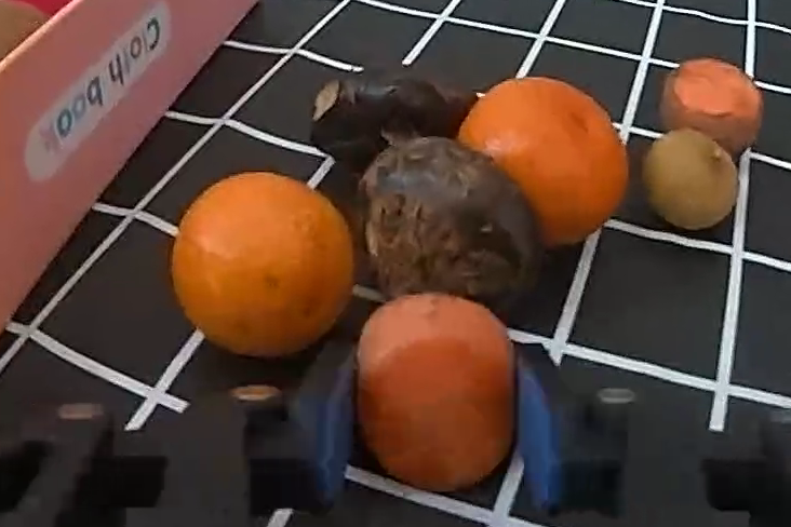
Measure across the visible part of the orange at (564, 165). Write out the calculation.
Actual span ≈ 4.1 cm
Opposite edges: (499, 85), (608, 218)
Apparent span = √((608 − 499)² + (218 − 85)²) = 172 px
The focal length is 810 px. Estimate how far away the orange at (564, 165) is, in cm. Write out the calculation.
Distance = focal length × actual span ÷ apparent span = 810 × 4.1 ÷ 172 = 19.3 cm
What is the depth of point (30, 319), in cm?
17.8
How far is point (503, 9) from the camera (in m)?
0.313
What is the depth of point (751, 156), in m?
0.238
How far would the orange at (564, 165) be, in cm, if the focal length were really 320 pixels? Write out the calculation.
Distance = focal length × actual span ÷ apparent span = 320 × 4.1 ÷ 172 = 7.6 cm
